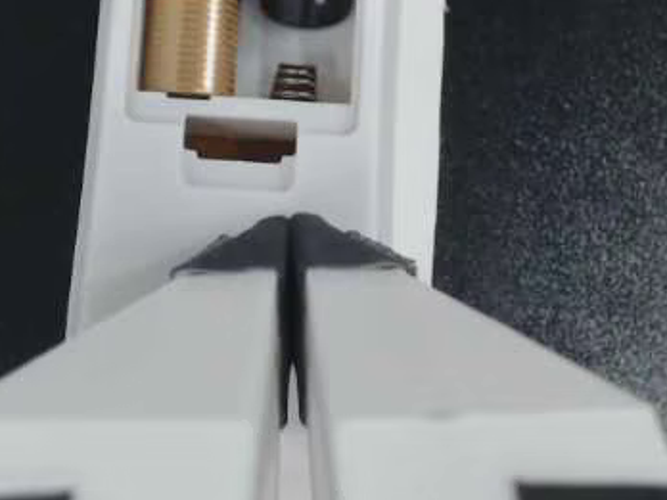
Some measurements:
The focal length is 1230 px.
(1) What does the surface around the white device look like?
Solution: Dark and speckled
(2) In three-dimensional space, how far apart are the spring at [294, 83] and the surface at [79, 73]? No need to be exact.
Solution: Approx. 4cm
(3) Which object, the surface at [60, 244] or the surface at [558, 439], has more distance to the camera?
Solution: The surface at [60, 244]
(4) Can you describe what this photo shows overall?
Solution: A gripper's two pale fingers with dark tips are closed together in front of a white plastic device. The device has an open compartment holding a gold-coloured cylinder, with a small metal coil beside it. Everything is seen against a dark background.
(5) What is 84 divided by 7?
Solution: 84 divided by 7 is 12.
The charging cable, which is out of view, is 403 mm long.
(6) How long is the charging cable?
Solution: 403 mm
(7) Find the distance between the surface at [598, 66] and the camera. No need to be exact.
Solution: Approx. 20cm
